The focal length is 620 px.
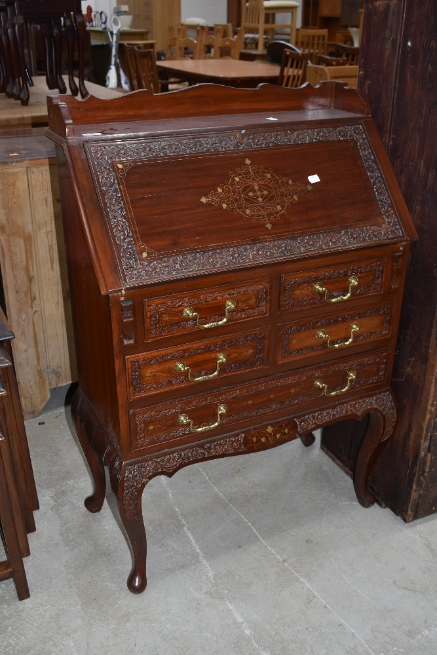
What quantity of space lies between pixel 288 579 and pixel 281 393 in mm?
600

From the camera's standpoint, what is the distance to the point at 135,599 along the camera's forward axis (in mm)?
1857

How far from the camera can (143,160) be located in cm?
158

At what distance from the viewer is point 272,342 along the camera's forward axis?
174cm

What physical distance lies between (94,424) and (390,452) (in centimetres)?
104

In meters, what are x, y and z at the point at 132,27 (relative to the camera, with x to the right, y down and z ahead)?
(-1.42, -4.93, 10.13)

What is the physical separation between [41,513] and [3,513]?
498 millimetres

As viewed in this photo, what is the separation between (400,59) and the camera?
5.97ft

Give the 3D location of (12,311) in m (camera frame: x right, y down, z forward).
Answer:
(-0.85, -0.07, 2.56)

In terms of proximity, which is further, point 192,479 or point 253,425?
point 192,479

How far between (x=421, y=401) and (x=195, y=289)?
35.9 inches

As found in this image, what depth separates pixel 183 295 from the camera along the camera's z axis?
155 cm

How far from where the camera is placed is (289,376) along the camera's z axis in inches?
71.6

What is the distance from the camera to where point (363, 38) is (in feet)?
6.40

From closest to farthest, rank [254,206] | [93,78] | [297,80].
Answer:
[254,206] < [297,80] < [93,78]

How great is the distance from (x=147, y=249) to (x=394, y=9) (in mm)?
1050

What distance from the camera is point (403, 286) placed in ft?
6.26

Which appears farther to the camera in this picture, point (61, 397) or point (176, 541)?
point (61, 397)

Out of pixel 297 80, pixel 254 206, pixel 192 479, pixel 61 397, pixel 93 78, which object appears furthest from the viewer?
pixel 93 78

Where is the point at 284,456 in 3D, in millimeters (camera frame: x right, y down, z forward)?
(268, 527, 2521)

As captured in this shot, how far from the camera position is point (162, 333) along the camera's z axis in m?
1.56

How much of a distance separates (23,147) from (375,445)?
1.88m
